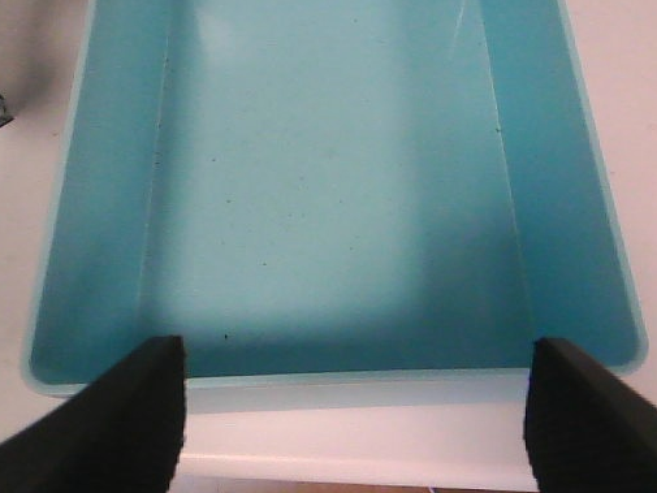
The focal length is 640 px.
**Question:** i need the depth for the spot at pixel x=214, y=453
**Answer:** Approx. 33.0 cm.

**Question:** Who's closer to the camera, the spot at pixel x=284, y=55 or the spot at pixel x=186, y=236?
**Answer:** The spot at pixel x=186, y=236.

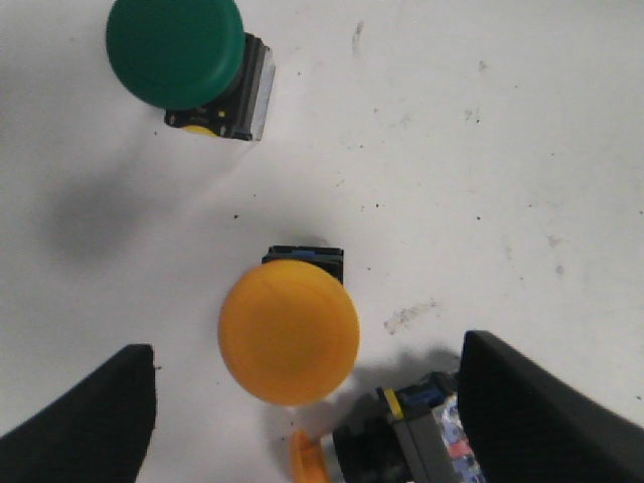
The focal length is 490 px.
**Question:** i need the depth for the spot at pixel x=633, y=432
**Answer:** Approx. 7.2 cm.

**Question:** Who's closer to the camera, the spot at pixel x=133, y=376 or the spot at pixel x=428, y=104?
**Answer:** The spot at pixel x=133, y=376.

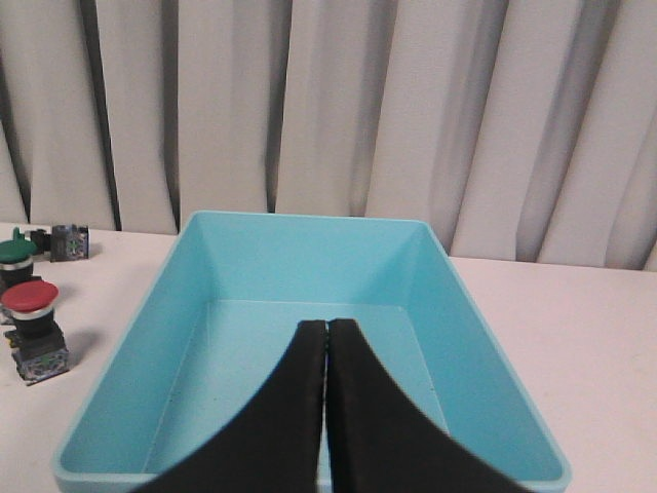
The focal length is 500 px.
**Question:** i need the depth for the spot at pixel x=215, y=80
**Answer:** Approx. 57.2 cm.

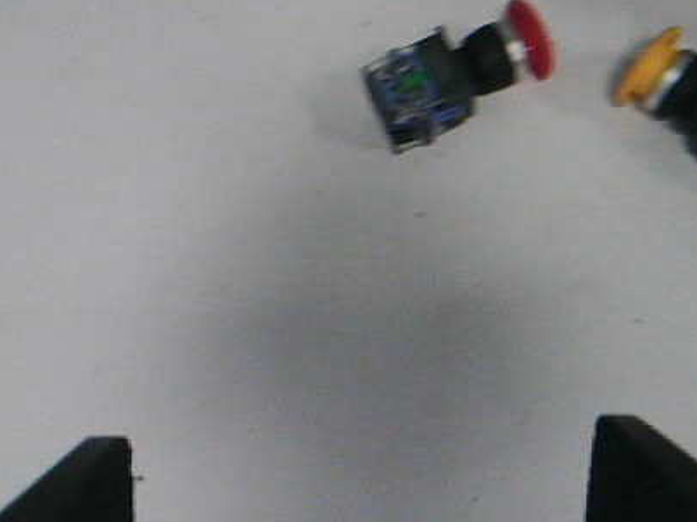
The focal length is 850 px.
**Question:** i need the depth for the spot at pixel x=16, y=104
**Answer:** Approx. 38.6 cm.

